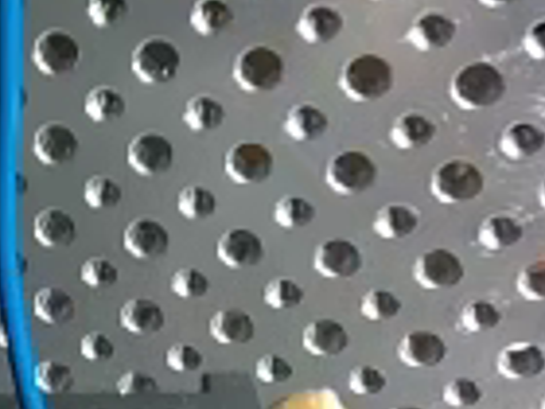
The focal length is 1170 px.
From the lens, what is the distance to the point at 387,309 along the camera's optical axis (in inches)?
10.12

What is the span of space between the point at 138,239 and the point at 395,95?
0.202 ft

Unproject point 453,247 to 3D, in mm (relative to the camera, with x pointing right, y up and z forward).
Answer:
(36, -9, 247)

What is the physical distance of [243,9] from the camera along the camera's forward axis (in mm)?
225

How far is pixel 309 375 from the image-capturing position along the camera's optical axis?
26.4cm

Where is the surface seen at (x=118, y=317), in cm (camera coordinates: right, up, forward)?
(-3.4, -2.5, 25.9)

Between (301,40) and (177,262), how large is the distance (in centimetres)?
5.5

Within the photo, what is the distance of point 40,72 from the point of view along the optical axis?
232 millimetres

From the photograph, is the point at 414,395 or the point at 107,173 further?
the point at 414,395

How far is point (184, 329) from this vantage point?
25.9cm

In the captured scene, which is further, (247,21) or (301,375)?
(301,375)

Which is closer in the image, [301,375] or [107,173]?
[107,173]

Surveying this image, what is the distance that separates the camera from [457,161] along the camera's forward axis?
24.2cm

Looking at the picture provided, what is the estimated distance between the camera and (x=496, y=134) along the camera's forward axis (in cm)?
23.5

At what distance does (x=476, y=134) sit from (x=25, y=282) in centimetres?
9.9

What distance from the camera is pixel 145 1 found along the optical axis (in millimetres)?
225

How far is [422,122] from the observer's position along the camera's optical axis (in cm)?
23.7

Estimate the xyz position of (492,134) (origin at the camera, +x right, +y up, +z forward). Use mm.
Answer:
(41, 13, 235)

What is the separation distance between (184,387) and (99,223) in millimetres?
45

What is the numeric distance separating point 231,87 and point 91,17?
0.030 m
